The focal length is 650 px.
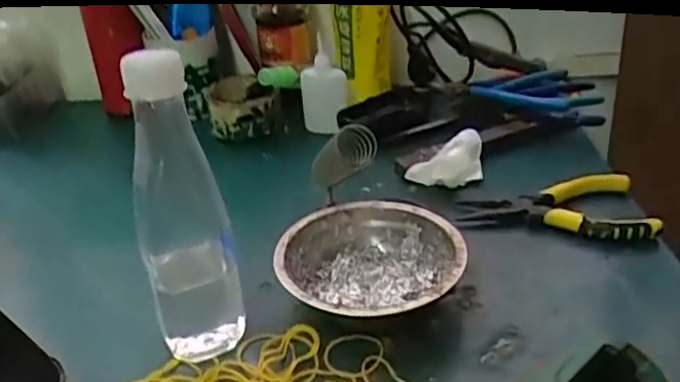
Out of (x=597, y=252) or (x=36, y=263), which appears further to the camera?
(x=36, y=263)

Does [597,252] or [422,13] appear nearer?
[597,252]

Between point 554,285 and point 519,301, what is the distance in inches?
1.01

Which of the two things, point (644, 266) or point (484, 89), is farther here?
point (484, 89)

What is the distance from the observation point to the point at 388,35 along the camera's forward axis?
0.67 metres

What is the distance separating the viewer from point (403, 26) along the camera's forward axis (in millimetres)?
660

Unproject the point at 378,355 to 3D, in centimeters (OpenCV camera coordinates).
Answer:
(2.4, 10.2, 40.1)

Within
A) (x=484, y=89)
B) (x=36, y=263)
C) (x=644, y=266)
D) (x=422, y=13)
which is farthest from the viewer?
(x=36, y=263)

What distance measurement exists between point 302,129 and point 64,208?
1.034ft

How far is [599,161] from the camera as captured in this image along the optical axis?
0.59 m

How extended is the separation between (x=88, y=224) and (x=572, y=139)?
0.55 meters

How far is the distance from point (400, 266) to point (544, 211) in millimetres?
117

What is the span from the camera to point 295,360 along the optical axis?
1.300ft

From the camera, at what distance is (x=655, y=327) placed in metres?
0.40

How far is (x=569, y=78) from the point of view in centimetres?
54.8

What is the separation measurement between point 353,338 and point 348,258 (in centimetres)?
6.5

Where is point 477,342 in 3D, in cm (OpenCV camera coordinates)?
(8.7, 9.6, 41.3)

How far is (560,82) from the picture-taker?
1.810 feet

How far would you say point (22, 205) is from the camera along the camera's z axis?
2.511 feet

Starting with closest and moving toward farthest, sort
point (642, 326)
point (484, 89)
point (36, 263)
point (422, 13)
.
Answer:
point (642, 326) < point (484, 89) < point (422, 13) < point (36, 263)

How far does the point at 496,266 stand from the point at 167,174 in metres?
0.23

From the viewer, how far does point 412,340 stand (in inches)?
16.37

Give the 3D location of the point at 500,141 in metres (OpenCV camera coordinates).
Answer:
(0.137, -0.042, 0.553)
